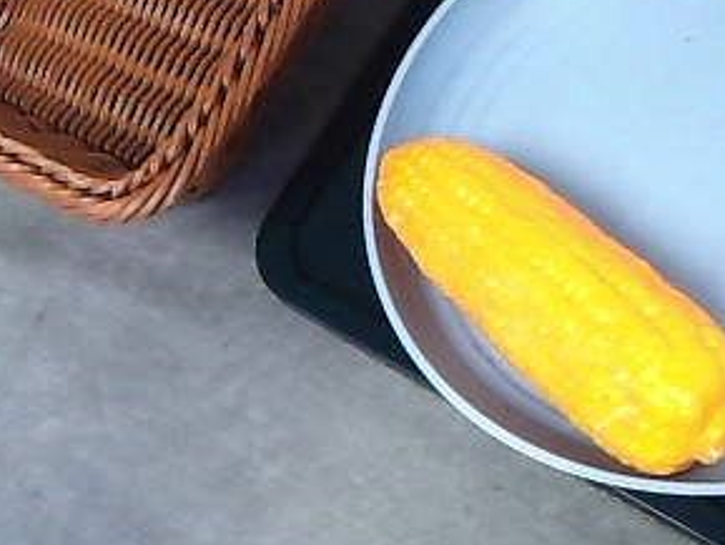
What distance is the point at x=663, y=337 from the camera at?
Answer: 0.300 m.
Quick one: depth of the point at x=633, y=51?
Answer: 0.380 m.
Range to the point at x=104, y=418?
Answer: 0.397 m.
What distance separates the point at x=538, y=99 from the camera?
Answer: 0.384 m.
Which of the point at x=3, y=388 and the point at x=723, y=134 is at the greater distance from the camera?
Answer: The point at x=3, y=388.
